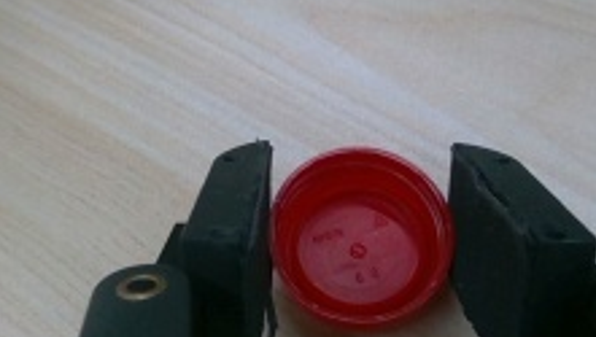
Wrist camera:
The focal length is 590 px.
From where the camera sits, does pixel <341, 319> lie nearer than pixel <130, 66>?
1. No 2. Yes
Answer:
2. Yes
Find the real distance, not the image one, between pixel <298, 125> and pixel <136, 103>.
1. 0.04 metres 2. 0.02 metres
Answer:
1. 0.04 metres
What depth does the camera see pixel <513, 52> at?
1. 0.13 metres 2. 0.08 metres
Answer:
1. 0.13 metres
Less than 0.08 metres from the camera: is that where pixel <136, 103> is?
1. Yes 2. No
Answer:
2. No
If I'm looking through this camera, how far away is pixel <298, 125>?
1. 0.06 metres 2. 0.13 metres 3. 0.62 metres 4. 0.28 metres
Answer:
2. 0.13 metres
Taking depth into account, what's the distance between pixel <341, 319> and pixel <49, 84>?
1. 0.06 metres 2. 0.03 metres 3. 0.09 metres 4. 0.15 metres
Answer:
3. 0.09 metres
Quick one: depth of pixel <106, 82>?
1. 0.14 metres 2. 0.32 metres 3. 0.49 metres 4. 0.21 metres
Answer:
1. 0.14 metres
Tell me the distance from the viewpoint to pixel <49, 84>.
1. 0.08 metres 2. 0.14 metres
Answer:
2. 0.14 metres
